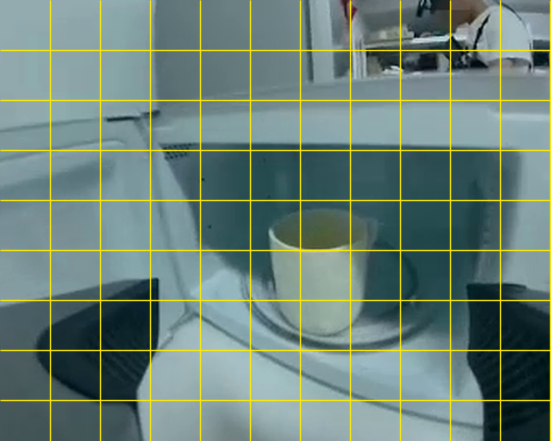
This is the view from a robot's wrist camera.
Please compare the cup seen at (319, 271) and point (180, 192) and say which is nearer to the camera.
the cup seen at (319, 271)

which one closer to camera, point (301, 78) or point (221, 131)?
point (221, 131)

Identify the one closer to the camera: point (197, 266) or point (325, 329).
point (325, 329)

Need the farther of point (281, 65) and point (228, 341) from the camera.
point (281, 65)

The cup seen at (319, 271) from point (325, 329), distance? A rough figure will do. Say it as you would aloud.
seven centimetres

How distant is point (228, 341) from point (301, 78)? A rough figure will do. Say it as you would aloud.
fifty-two centimetres

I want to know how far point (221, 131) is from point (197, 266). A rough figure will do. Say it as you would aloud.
nineteen centimetres

